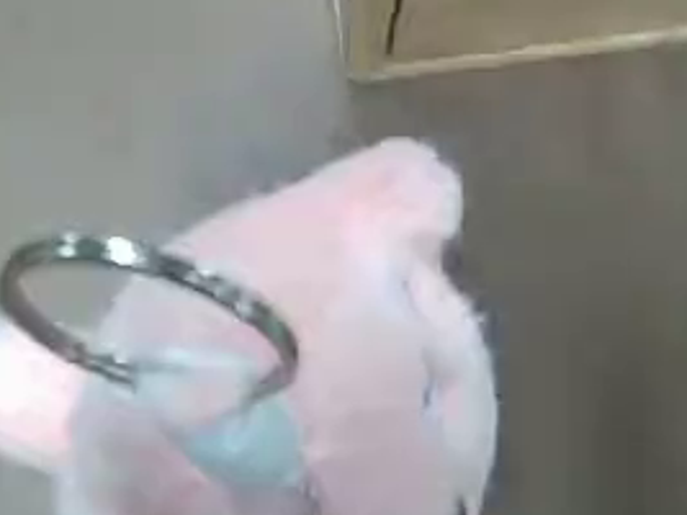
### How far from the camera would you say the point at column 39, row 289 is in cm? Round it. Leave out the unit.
40

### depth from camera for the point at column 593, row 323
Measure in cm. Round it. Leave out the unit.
41

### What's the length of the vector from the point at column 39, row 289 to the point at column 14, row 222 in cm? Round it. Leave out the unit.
3

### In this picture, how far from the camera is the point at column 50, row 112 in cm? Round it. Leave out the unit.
41

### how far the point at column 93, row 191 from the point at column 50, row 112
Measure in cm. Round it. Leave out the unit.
4

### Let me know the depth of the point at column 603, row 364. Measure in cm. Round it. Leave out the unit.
40

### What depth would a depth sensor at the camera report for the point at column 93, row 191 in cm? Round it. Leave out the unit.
41

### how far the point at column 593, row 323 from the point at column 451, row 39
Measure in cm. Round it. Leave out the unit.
13

